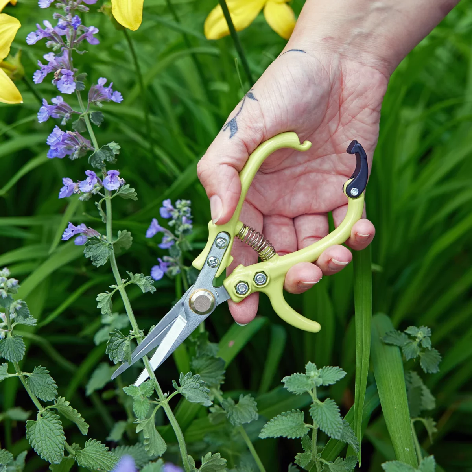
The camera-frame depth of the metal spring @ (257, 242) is 40.1 cm.
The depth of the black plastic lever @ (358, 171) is 40.2 cm.
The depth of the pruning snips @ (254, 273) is 39.8 cm.
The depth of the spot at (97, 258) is 36.1 cm.
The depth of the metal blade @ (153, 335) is 37.8 cm.
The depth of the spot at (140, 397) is 34.7 cm.
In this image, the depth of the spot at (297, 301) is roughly 50.4 cm.
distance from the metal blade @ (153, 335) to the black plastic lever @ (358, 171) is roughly 14.2 cm
